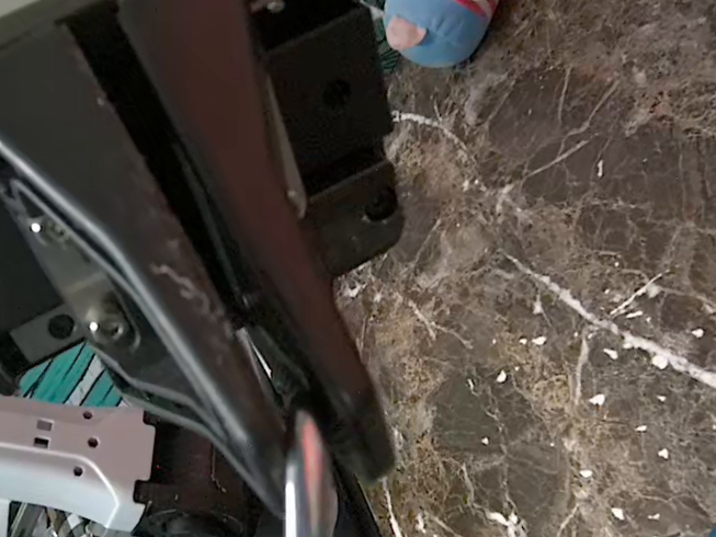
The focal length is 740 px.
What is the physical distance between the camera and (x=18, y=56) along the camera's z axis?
11.1cm

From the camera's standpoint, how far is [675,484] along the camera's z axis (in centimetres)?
33.3

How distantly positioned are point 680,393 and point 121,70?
0.992 feet

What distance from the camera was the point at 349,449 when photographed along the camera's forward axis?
0.084 metres

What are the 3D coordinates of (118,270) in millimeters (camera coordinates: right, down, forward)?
(-31, 1, 93)

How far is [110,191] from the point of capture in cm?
9.5

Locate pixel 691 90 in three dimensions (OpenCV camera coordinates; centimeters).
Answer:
(16.7, -8.2, 40.4)

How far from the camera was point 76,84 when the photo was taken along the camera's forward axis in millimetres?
106

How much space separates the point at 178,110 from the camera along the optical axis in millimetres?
104

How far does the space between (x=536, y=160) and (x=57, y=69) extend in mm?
403

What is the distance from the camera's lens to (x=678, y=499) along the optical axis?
32.9cm

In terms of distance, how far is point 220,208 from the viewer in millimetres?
95

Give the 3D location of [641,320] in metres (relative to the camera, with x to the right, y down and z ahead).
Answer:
(0.137, 0.026, 0.378)

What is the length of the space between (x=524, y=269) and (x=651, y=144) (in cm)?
9.3

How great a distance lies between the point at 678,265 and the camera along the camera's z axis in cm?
37.2

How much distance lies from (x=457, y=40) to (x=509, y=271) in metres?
0.177

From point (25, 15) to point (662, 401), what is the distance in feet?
1.038
